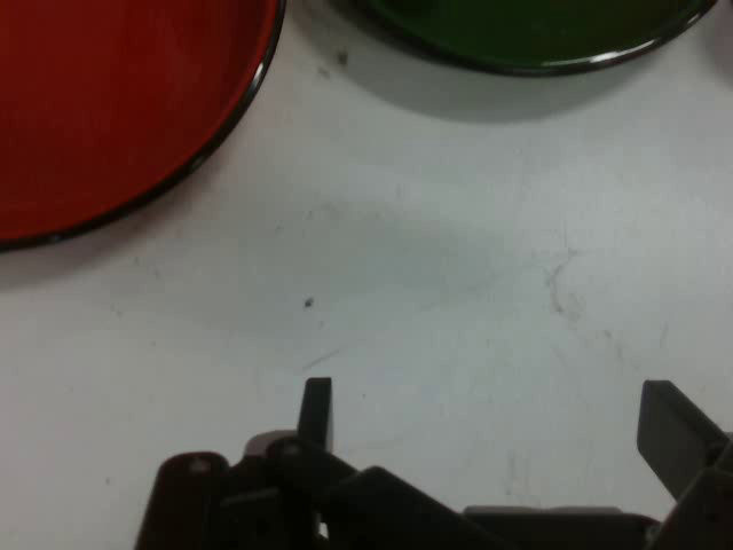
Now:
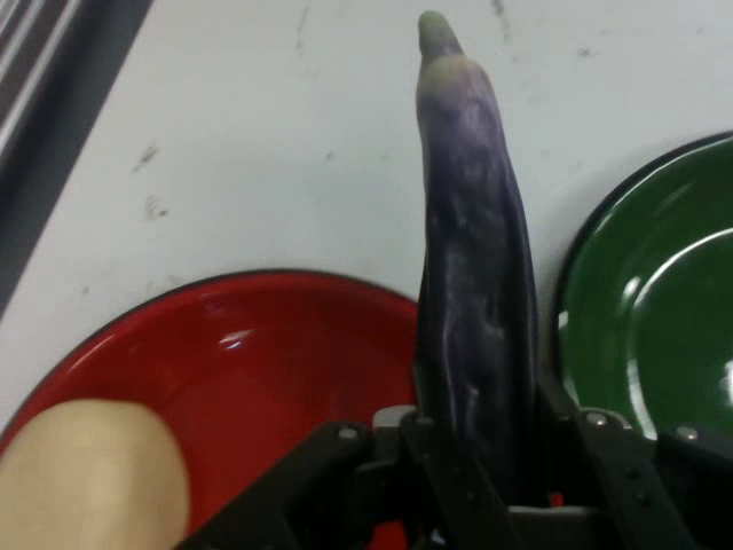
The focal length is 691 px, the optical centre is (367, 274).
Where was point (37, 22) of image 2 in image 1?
out of view
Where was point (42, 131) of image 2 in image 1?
out of view
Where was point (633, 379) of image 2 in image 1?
out of view
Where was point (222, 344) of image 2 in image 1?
out of view
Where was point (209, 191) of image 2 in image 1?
out of view
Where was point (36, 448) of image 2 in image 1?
out of view
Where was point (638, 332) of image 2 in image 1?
out of view
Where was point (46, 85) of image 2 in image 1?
out of view
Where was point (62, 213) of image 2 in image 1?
out of view
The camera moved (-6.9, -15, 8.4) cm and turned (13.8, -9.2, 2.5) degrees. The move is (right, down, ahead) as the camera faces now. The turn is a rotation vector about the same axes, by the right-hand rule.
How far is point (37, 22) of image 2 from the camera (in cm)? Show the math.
Same point in image 1: out of view, so can't triangulate
Depth by eye ≈ 42.8 cm
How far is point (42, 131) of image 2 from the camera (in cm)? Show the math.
Same point in image 1: out of view, so can't triangulate
Depth by eye ≈ 40.8 cm
